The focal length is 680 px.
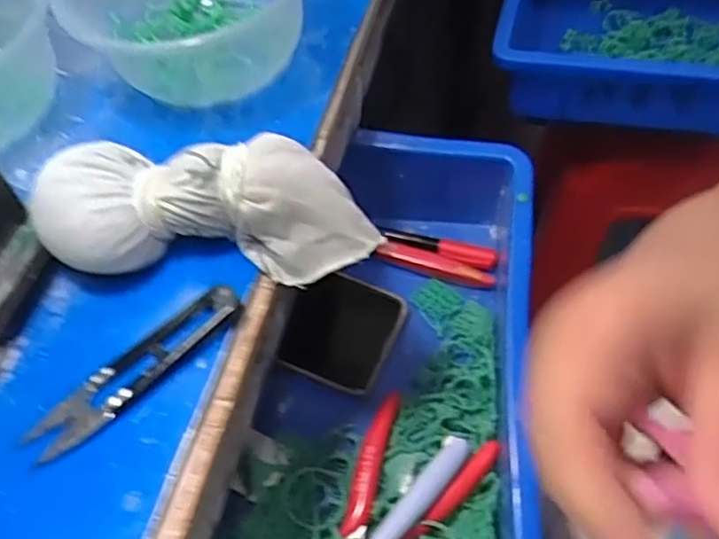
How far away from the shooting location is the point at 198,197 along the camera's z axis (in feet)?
0.977

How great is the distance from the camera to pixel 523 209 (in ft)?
1.374

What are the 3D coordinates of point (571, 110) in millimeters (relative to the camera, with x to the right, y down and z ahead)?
(189, -141, 610)

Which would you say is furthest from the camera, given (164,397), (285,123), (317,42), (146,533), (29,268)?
(317,42)

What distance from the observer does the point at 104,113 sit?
0.393 m

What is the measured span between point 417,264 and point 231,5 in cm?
20.2

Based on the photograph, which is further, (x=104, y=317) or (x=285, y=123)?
(x=285, y=123)

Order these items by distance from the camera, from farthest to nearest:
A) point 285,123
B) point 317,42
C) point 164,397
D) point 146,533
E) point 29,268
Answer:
1. point 317,42
2. point 285,123
3. point 29,268
4. point 164,397
5. point 146,533

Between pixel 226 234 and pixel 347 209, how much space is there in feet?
0.187

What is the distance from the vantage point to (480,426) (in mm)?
406

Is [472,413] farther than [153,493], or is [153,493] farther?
[472,413]

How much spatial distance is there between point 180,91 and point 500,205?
22.6 cm

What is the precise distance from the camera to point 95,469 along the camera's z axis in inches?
10.40

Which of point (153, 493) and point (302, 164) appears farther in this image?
point (302, 164)

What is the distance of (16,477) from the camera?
265mm

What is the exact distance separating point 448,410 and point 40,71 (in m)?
0.313

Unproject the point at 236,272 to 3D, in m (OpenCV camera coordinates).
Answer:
(-0.057, 0.002, 0.318)

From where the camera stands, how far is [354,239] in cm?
31.4

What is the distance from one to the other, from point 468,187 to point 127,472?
0.299 meters

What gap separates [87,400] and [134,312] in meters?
0.046

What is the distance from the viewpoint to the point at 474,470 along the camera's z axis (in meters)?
0.382

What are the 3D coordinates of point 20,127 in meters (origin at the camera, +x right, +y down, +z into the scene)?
(-0.189, -0.079, 0.389)

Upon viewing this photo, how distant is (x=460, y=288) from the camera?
46.8cm
